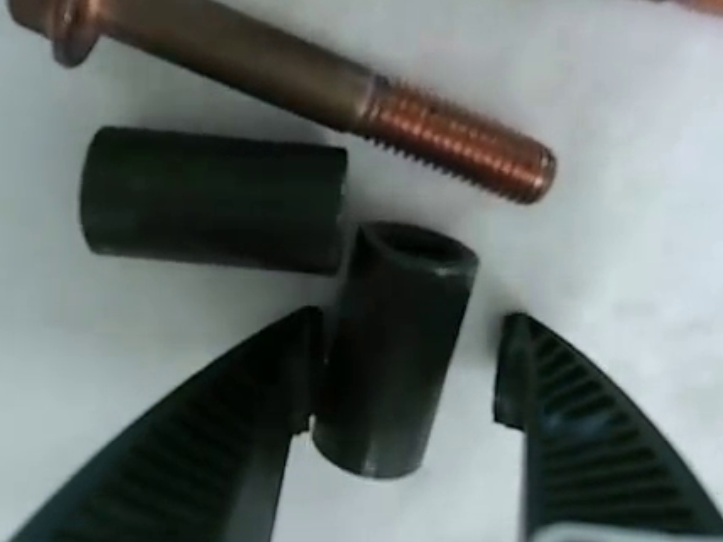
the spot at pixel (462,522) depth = 138 mm
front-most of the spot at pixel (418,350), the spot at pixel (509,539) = the spot at pixel (418,350)
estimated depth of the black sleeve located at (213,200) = 101 mm
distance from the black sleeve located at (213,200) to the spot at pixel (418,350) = 37 mm
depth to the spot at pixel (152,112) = 111 mm
